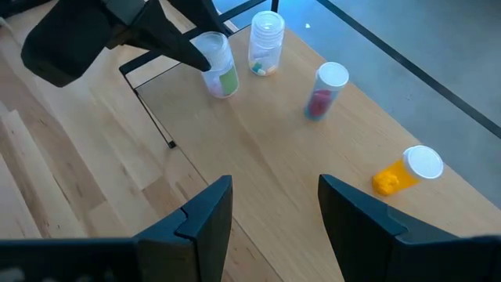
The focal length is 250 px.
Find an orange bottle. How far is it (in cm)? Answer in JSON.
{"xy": [418, 167], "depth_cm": 18.6}
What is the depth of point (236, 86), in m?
0.276
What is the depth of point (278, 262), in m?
0.209
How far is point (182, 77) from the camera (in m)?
0.282
